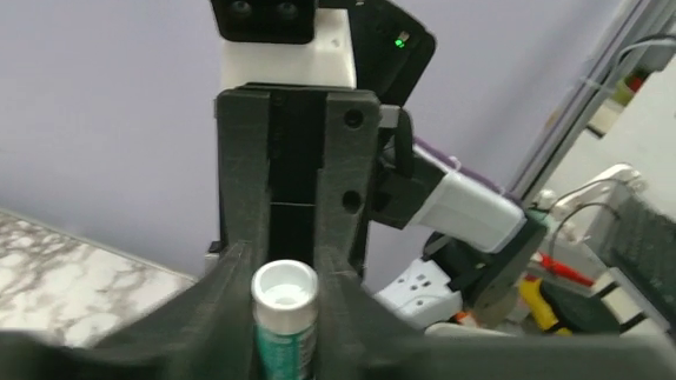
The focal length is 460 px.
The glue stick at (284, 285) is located 0.6 inches from the end effector's fingertips.
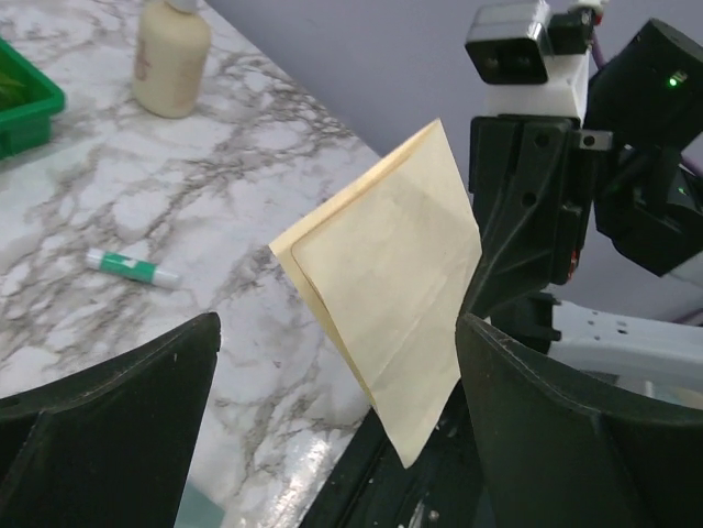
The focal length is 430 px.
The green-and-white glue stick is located 13.3 inches from the end effector's fingertips.
